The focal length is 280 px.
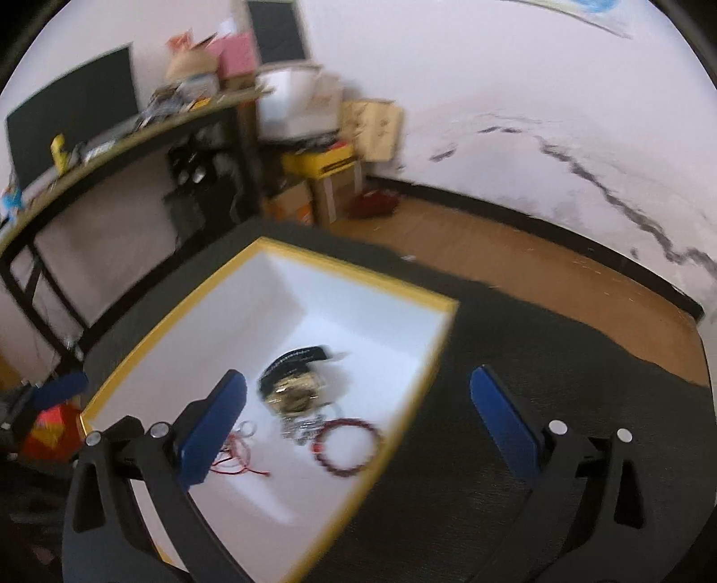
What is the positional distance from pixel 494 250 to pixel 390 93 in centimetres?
101.1

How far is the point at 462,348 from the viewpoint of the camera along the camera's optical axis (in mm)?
316

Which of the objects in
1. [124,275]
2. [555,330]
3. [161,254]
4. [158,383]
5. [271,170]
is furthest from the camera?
[271,170]

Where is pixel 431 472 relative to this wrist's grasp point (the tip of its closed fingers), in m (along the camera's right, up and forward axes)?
(0.067, -0.132, 0.086)

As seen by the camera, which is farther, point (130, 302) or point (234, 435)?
point (130, 302)

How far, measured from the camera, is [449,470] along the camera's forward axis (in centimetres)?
21.4

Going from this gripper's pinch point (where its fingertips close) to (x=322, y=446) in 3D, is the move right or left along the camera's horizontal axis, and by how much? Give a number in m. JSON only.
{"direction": "left", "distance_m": 0.039}

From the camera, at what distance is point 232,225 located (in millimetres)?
1031

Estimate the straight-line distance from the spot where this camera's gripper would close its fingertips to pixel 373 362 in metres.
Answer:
0.182

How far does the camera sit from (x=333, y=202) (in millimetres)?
1352

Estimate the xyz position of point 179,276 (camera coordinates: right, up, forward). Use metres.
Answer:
(-0.359, 0.036, 0.456)

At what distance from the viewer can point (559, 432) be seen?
0.060 m

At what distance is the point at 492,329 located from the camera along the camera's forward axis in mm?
331

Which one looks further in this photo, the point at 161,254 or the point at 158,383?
the point at 161,254

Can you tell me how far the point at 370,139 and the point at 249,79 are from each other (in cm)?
72.0

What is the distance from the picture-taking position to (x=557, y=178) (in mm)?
1007

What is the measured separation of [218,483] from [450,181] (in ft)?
5.183

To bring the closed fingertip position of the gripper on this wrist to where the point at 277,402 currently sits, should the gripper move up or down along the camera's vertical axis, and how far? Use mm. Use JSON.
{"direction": "down", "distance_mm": 67}

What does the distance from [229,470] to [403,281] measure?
1.123 feet

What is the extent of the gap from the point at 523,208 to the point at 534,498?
1.527m

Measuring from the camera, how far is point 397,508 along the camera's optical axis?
192mm

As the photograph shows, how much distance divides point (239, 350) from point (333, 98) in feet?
4.499

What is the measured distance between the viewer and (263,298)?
0.352 meters

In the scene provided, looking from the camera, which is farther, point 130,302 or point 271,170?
point 271,170

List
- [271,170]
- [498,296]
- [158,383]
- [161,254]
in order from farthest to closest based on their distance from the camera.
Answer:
[271,170] → [161,254] → [498,296] → [158,383]

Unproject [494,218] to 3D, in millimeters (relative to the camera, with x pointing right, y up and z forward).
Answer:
(743, 421, 1352)

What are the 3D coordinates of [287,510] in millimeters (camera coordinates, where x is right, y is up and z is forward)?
(-69, -201, 191)
